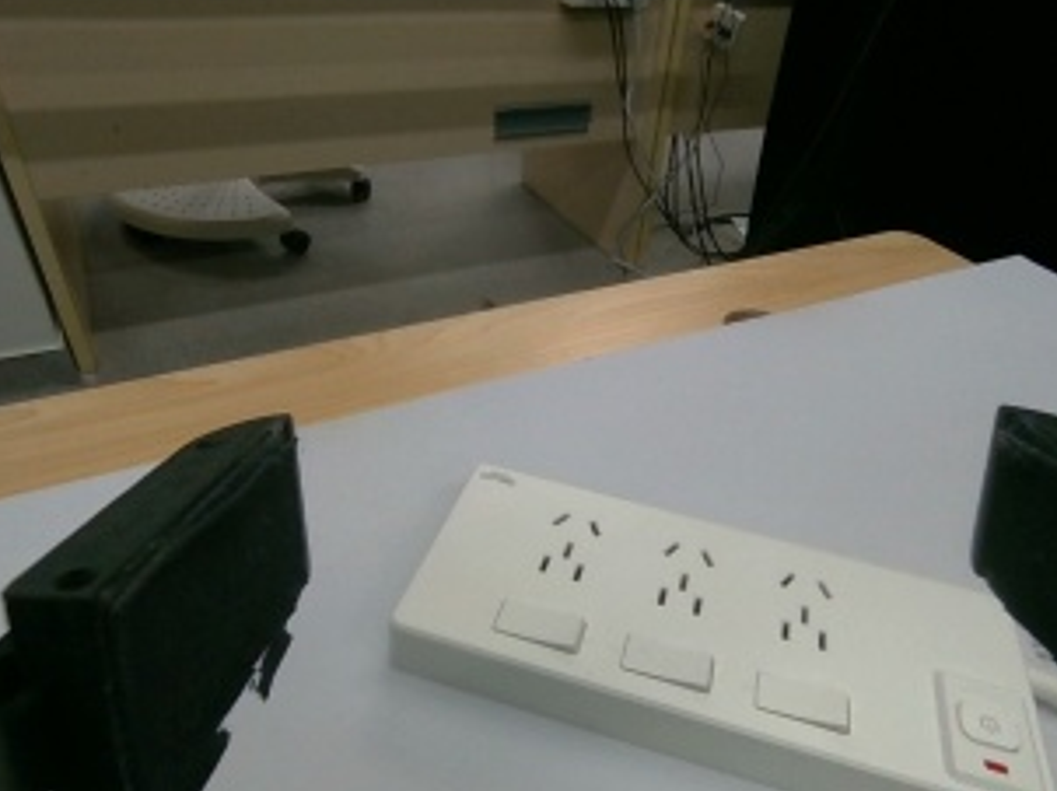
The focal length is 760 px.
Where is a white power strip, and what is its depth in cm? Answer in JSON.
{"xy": [785, 663], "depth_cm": 25.4}
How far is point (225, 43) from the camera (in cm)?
118.2
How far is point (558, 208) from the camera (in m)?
2.092
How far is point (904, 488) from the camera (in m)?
0.366
